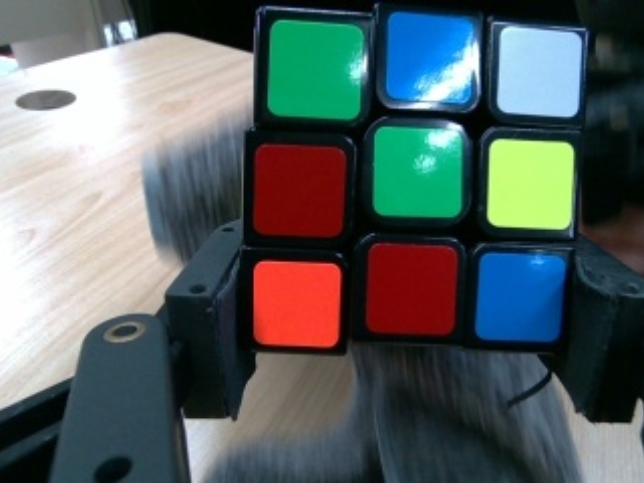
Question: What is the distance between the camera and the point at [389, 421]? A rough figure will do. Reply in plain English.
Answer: 18cm from the camera.

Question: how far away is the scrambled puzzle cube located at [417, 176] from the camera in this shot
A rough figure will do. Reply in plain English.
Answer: 8cm or so.

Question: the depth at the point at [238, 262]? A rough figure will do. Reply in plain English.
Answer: 9cm or so.

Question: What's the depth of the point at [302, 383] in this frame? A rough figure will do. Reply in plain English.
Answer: I'd estimate 21cm.

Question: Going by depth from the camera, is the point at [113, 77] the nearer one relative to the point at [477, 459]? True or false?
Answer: false

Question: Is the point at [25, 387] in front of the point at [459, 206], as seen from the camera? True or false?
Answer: false

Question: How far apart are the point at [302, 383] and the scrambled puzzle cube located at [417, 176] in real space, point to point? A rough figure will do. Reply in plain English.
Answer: About 15cm.

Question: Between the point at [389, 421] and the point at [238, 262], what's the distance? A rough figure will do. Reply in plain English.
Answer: Somewhere around 13cm.

